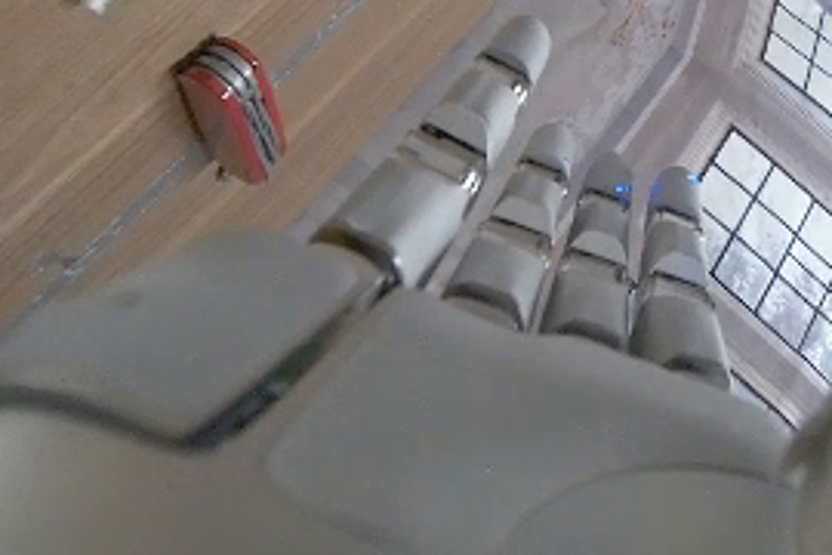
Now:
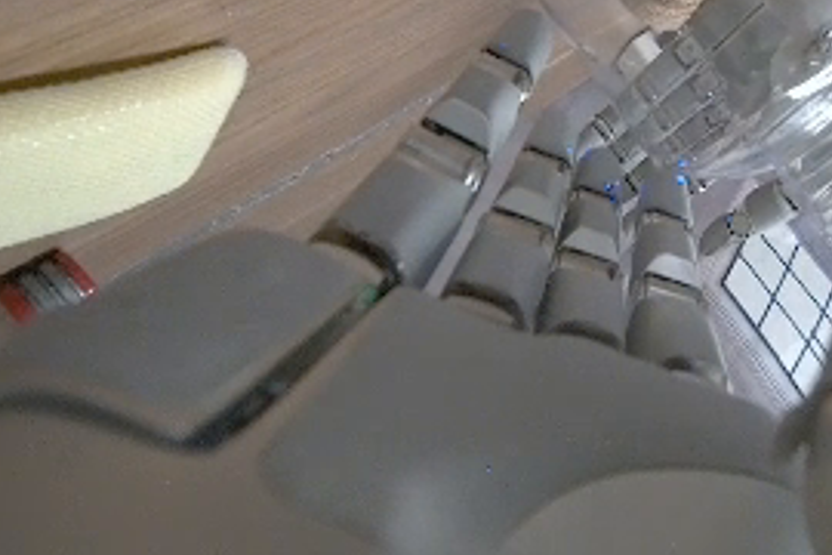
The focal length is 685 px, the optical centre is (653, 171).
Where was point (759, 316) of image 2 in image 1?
[801, 79]
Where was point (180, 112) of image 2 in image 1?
out of view
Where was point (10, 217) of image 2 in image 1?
out of view
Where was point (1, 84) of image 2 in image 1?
out of view
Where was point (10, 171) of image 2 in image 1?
out of view
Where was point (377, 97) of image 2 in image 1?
out of view
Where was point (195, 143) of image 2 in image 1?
out of view
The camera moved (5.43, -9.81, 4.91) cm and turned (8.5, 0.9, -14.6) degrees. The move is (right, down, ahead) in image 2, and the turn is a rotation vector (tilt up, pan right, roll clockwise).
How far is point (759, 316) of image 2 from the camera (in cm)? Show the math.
In image 1: (801, 79)
Lens distortion: small, but non-square pixels can throw off triangulation
Depth: about 88.9 cm
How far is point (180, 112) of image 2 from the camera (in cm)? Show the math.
In image 1: out of view, so can't triangulate
Depth: about 24.3 cm
